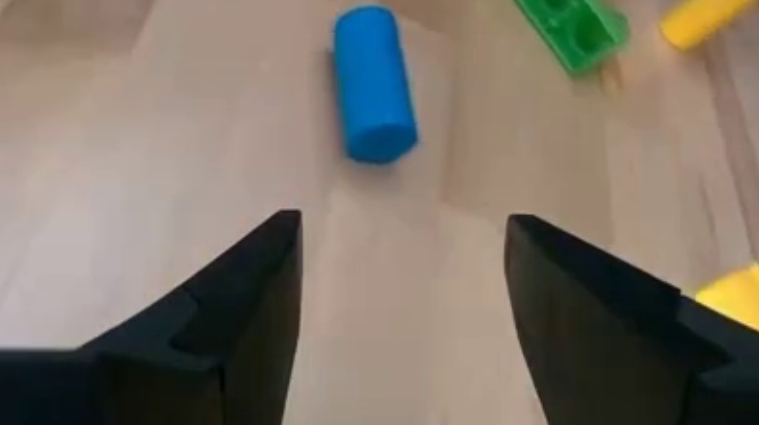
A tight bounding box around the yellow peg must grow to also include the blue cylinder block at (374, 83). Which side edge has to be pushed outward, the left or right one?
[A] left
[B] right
A
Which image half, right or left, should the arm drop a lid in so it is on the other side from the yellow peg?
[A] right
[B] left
B
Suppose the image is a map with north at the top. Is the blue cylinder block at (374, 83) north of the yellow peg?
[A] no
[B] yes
A
